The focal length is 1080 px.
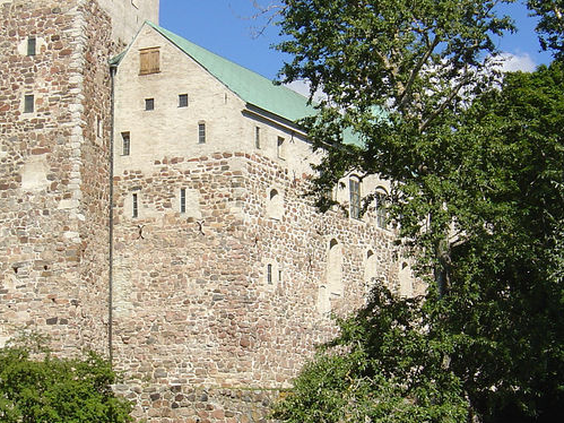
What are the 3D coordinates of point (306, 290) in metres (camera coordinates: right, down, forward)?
(1.00, 3.17, 43.77)

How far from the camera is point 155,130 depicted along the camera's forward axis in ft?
136

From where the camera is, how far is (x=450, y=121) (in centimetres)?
2884

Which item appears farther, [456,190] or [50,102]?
[50,102]

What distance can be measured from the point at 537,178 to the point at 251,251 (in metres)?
12.9

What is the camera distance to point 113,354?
40.6 m

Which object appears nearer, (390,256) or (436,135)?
(436,135)

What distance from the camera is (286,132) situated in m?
43.5

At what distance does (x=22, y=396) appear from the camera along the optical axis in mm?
30864

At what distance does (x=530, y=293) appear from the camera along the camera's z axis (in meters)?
30.3

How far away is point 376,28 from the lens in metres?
28.9

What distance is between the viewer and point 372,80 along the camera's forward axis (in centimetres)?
3013

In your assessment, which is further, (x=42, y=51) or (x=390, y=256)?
(x=390, y=256)

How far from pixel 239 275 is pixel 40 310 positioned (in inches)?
287

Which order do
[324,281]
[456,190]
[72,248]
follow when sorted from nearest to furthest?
[456,190] → [72,248] → [324,281]

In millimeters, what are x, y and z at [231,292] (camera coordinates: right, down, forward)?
(-1875, 2967, 39649)

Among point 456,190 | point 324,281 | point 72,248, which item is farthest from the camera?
point 324,281

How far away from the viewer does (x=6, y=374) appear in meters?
31.2

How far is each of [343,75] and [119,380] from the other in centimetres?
1226

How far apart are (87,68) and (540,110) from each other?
54.4 ft

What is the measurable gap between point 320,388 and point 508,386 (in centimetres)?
562

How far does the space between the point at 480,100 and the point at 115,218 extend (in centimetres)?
1692

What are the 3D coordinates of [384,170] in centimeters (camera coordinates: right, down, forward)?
(282, -114, 2974)
